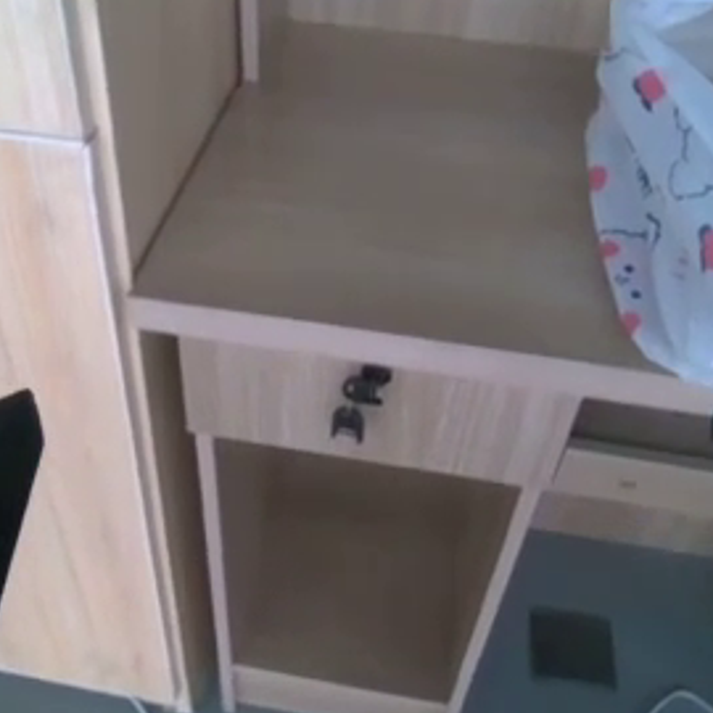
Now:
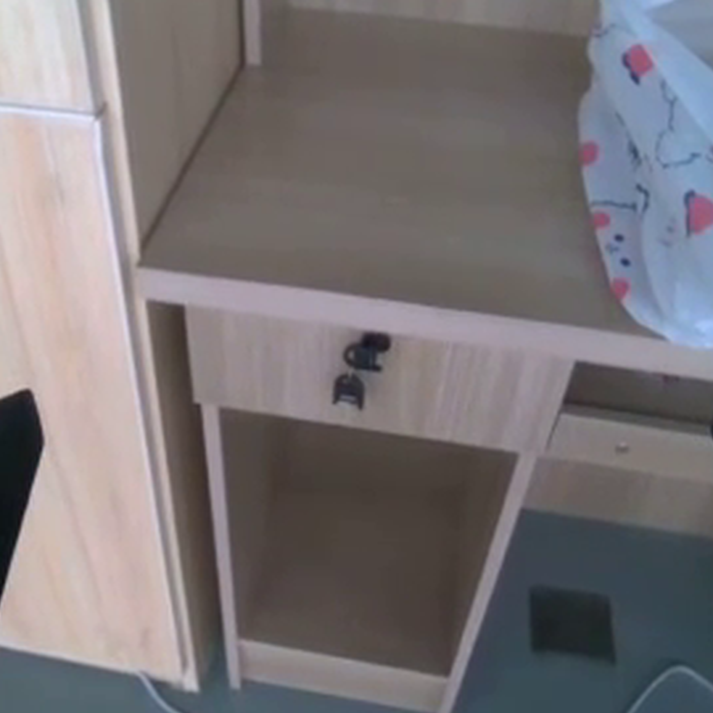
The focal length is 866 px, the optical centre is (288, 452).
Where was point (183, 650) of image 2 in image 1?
[176, 675]
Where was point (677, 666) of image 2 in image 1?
[679, 691]
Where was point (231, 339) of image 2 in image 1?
[225, 370]
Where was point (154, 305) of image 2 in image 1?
[146, 334]
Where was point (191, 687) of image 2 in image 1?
[184, 712]
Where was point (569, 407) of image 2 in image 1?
[574, 442]
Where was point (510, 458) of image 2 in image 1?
[513, 491]
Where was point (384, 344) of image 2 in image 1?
[384, 377]
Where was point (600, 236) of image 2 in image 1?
[609, 266]
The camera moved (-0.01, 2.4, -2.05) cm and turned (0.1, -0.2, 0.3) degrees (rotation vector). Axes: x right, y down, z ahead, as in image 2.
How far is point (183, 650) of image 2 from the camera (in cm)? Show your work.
Match in image 1: (176, 675)
Lens distortion: small
With the camera's turn undone = (176, 675) rotated by (-0.1, 0.2, -0.3) degrees = (180, 677)
Parallax in y = 677 - 650 = 27 px
Pixels from centre = 677 - 452 = 225 px
Depth = (focal length · move down - pixels from centre · move ahead) / parallax = (866 · 2.4 - 225 · (-2.05)) / 27 = (2078.4 - (-461.25)) / 27 = 2539.65 / 27 = 94.1 cm
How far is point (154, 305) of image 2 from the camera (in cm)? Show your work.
Match in image 1: (146, 334)
Lens distortion: small
With the camera's turn undone = (146, 334) rotated by (-0.1, 0.2, -0.3) degrees = (149, 336)
Parallax in y = 336 - 305 = 31 px
Pixels from centre = 336 - 452 = -116 px
Depth = (focal length · move down - pixels from centre · move ahead) / parallax = (866 · 2.4 - (-116) · (-2.05)) / 31 = (2078.4 - 237.8) / 31 = 1840.6 / 31 = 59.4 cm
